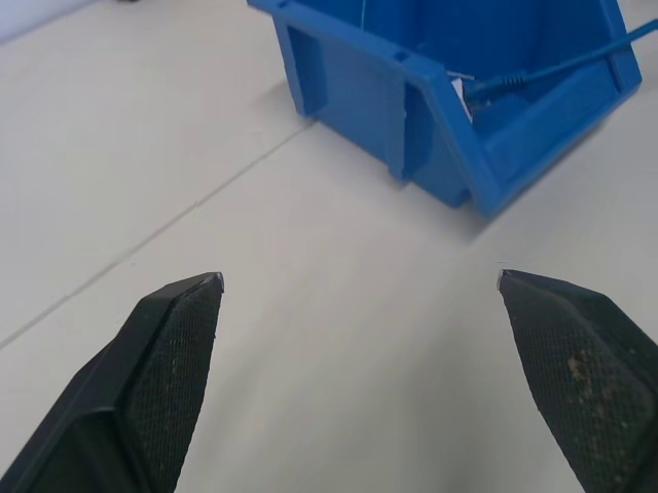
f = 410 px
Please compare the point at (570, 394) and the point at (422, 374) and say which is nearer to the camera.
the point at (570, 394)

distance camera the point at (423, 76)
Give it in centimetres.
15.9 centimeters

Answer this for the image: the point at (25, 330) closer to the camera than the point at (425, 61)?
no

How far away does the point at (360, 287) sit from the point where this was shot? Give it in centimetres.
18.5 centimeters

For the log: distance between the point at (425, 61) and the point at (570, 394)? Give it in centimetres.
13.7 centimeters

